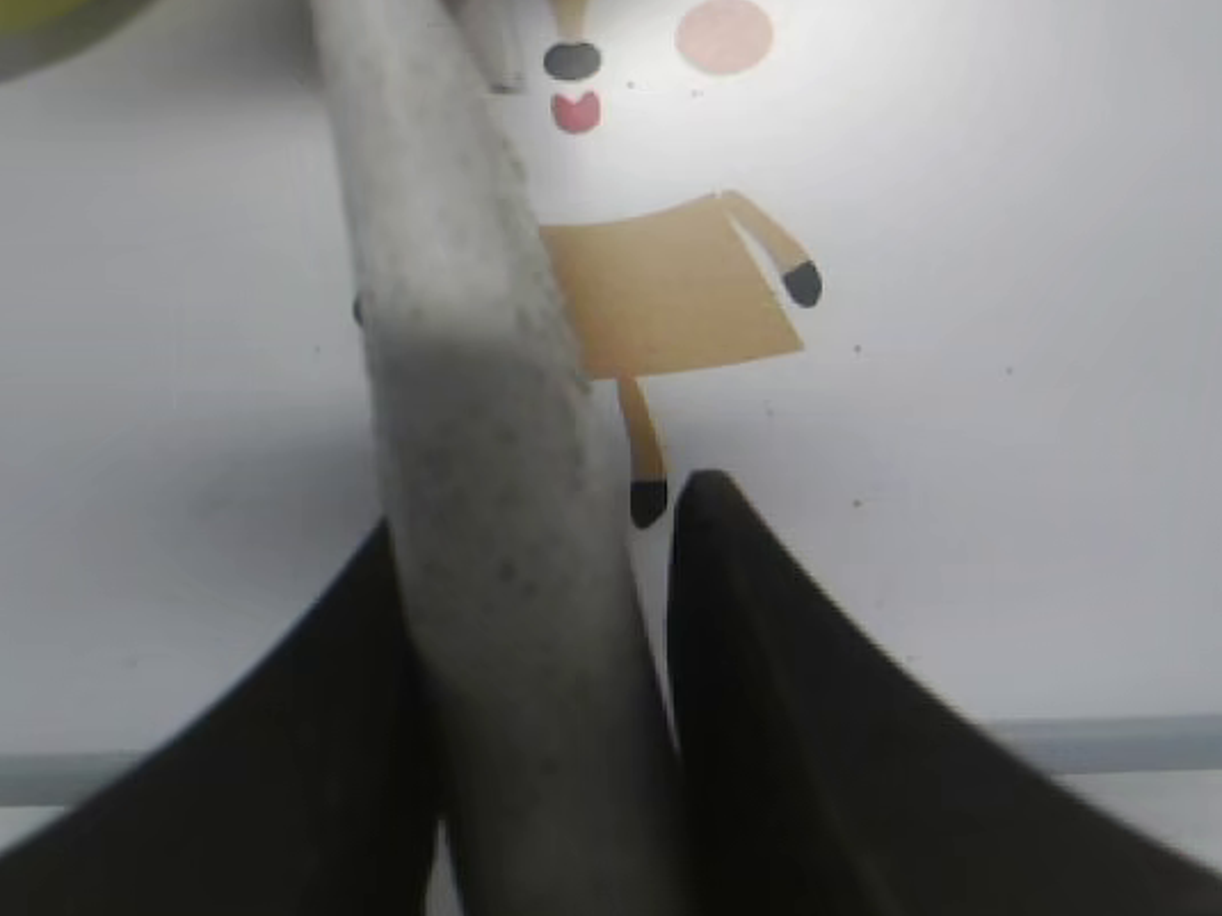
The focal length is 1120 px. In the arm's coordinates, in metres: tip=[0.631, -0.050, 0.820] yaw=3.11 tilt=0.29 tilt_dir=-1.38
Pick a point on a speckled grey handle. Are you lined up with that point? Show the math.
Speckled grey handle: pixel (473, 448)
Going straight down, the gripper lands at: (569, 574)
Offset right in the picture: about -0.005 m
Offset up in the picture: about 0.022 m
Picture right, in the arm's axes = (cos(yaw), sin(yaw)) = (cos(3.11), sin(3.11)) = (-1.000, 0.032)
Picture up, in the arm's axes = (-sin(yaw), cos(yaw)) = (-0.032, -1.000)
Move = offset right * picture right + offset up * picture up = -0.005 * (-1.000, 0.032) + 0.022 * (-0.032, -1.000) = (0.004, -0.022) m
Target = tip + move = (0.631, -0.050) + (0.004, -0.022) = (0.635, -0.072) m
Distance to move = sqrt(0.004^2 + (-0.022)^2) = 0.022 m
Lined up (within 0.02 m)? 0.022 >= 0.02, so no
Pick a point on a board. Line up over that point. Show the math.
Board: pixel (1124, 405)
Going straight down, the gripper lands at: (569, 574)
Offset right in the picture: about 0.078 m
Offset up in the picture: about 0.010 m
Picture right, in the arm's axes = (cos(yaw), sin(yaw)) = (cos(3.11), sin(3.11)) = (-1.000, 0.032)
Picture up, in the arm's axes = (-sin(yaw), cos(yaw)) = (-0.032, -1.000)
Move = offset right * picture right + offset up * picture up = 0.078 * (-1.000, 0.032) + 0.010 * (-0.032, -1.000) = (-0.078, -0.008) m
Target = tip + move = (0.631, -0.050) + (-0.078, -0.008) = (0.553, -0.058) m
Distance to move = sqrt((-0.078)^2 + (-0.008)^2) = 0.078 m
Already lined up (within 0.02 m)? 0.078 >= 0.02, so no
